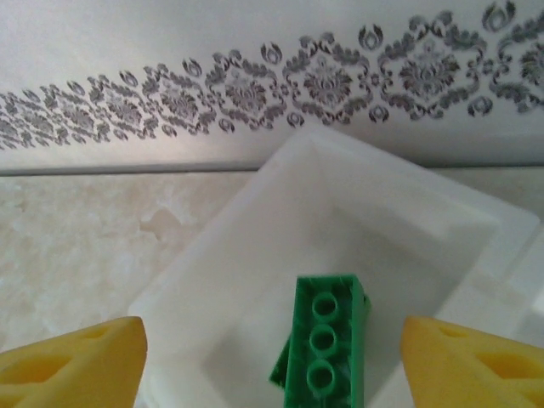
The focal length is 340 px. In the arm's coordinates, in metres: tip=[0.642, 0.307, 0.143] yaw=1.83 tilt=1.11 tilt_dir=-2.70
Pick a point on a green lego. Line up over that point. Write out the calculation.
Green lego: at (318, 369)
Spot straight below the gripper: (329, 375)
Offset right in the image ≈ -0.005 m
Offset up in the image ≈ 0.003 m
Image right, in the arm's axes = (cos(yaw), sin(yaw)) = (cos(1.83), sin(1.83)) = (-0.256, 0.967)
Image up, in the arm's axes = (-sin(yaw), cos(yaw)) = (-0.967, -0.256)
Move = offset right × image right + offset up × image up = -0.005 × (-0.256, 0.967) + 0.003 × (-0.967, -0.256) = (-0.002, -0.006) m
Goal = tip + move = (0.642, 0.307) + (-0.002, -0.006) = (0.640, 0.301) m
Distance to move = √((-0.002)² + (-0.006)²) = 0.006 m
Lined up to begin with (within 0.02 m)? 0.006 < 0.02, so yes
